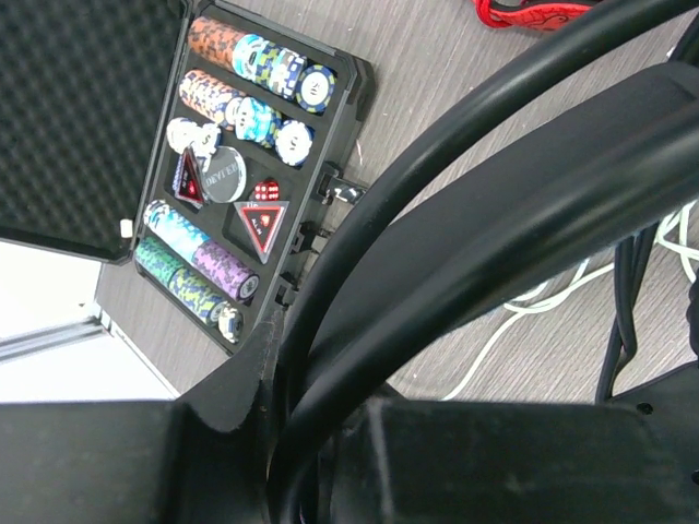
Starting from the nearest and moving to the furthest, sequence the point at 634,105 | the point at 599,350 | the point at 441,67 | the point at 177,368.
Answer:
the point at 634,105 → the point at 599,350 → the point at 441,67 → the point at 177,368

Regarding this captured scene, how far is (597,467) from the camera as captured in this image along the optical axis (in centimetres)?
3.6

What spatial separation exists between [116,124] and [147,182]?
7.3 centimetres

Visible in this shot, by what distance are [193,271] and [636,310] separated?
0.419 m

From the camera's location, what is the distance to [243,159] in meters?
0.468

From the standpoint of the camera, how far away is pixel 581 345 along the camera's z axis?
1.259 feet

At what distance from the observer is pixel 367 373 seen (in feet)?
0.246

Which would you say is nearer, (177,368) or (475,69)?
(475,69)

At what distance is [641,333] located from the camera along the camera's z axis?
1.189 ft

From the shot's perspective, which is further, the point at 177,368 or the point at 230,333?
the point at 177,368

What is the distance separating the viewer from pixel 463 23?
39.3 cm

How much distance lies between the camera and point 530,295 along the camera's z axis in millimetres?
387

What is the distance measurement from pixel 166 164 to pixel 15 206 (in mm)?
188

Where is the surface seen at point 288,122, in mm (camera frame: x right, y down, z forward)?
(-57, -130, 437)

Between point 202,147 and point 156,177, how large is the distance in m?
0.099

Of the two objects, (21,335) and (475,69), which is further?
(21,335)

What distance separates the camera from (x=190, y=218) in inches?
20.38

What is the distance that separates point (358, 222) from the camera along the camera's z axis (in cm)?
9.6

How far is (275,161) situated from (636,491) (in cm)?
43.5

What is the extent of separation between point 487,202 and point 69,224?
1.944 feet

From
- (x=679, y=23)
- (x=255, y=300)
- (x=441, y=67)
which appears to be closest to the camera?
(x=679, y=23)

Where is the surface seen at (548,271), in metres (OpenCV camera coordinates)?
(0.027, 0.001, 0.067)

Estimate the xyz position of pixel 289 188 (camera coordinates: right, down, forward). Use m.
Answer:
(-0.058, -0.071, 0.452)
